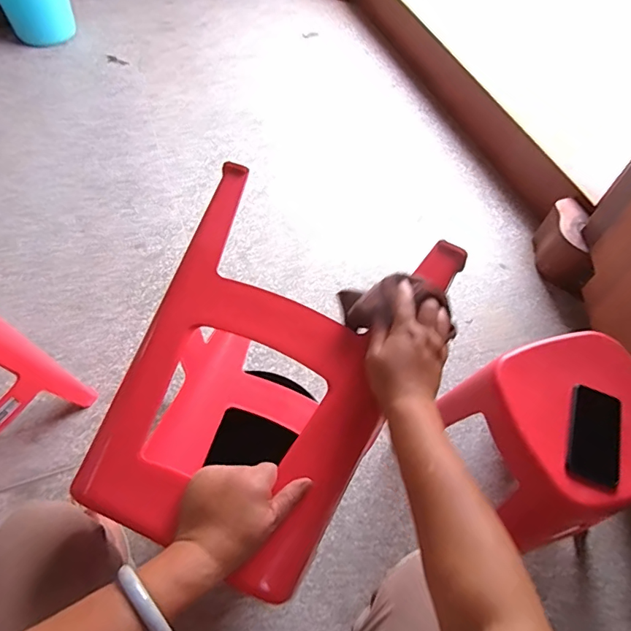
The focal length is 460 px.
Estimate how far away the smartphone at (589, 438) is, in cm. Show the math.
Opposite edges: (601, 391), (592, 487)
Physical size across the line of sight ~ 15.7 cm
Size in pixels = sqrt((601 - 592)**2 + (487 - 391)**2) = 96 px
Distance = focal length * physical size / size in pixels = 460 * 15.7 / 96 = 75.2 cm
